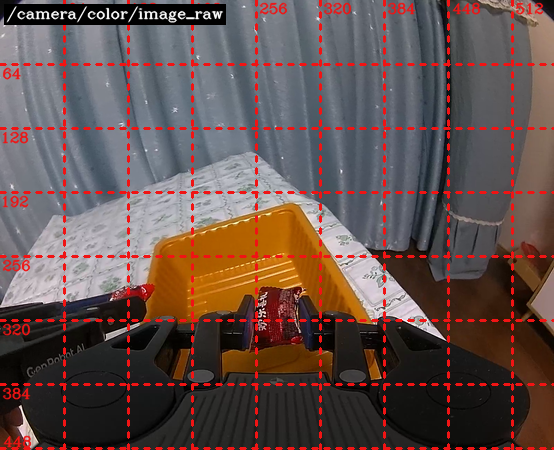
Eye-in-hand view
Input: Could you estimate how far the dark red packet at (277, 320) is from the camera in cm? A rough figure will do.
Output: About 13 cm
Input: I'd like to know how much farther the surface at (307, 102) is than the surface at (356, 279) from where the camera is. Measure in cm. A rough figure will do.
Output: About 52 cm
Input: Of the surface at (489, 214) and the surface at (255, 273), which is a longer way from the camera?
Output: The surface at (489, 214)
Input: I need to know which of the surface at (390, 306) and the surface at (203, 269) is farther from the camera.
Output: The surface at (203, 269)
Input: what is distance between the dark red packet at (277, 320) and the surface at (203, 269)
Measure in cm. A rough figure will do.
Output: About 26 cm
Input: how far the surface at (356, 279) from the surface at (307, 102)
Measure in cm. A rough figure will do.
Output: About 75 cm
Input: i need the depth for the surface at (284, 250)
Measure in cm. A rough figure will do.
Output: About 38 cm
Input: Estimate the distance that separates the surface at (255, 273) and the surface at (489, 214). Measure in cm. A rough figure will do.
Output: About 115 cm
